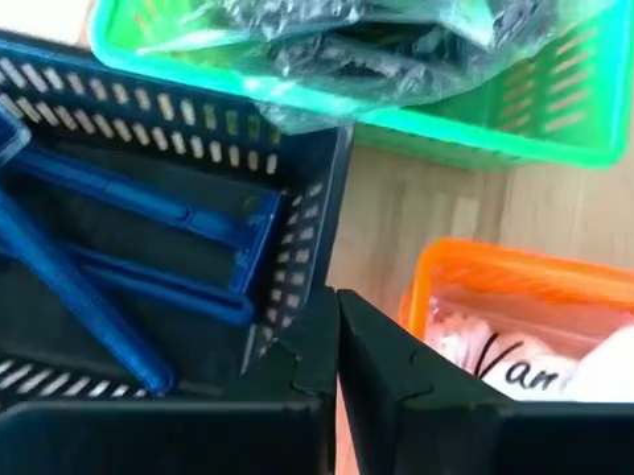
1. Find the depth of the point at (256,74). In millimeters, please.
122
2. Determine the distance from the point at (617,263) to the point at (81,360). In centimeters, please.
22.3
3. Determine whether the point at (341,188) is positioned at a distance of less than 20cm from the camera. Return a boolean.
true
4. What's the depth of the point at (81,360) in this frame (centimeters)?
15.6
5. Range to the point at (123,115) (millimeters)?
141
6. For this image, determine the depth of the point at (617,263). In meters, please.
0.189
